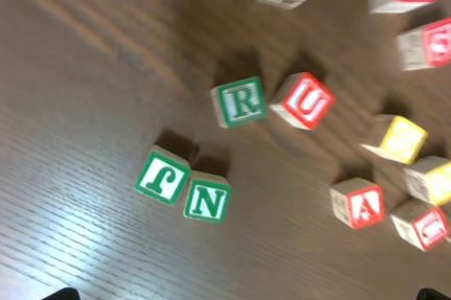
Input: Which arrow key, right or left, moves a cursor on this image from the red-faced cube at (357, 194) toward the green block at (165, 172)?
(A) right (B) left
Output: B
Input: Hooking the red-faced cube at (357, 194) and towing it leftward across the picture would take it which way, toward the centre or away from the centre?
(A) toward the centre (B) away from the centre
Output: A
